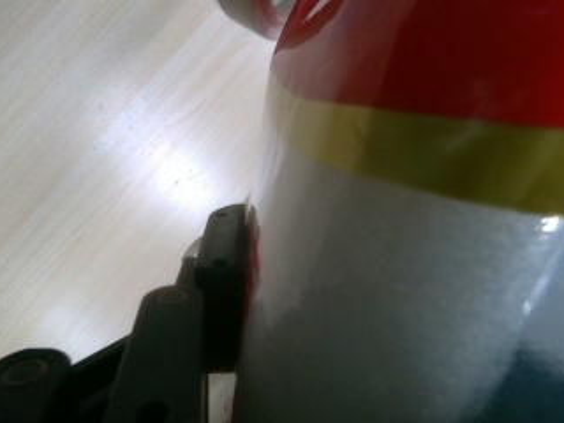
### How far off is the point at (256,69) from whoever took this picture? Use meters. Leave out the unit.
0.379

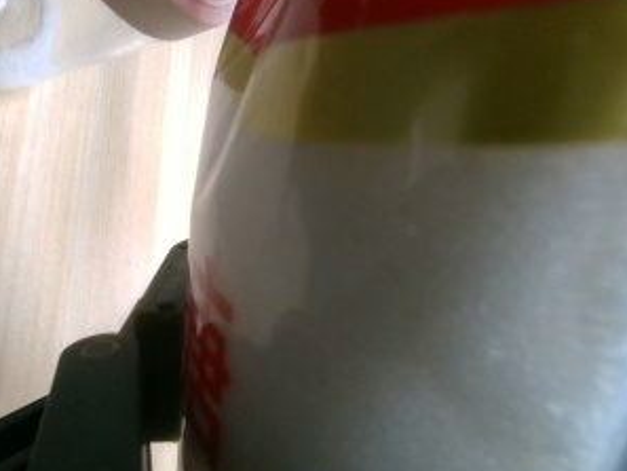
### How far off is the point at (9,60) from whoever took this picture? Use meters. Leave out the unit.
0.158

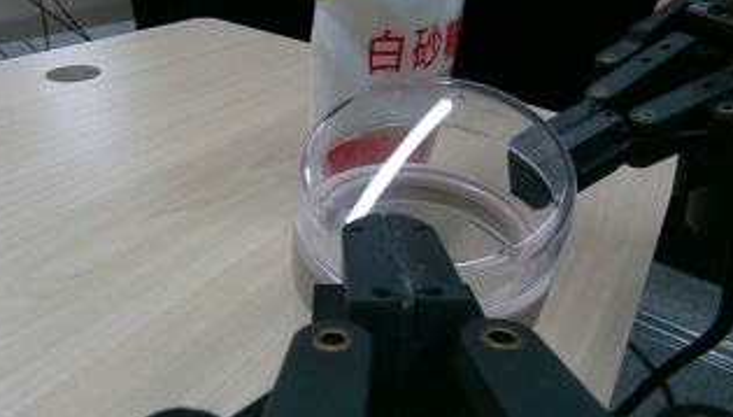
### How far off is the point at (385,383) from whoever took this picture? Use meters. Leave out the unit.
0.079

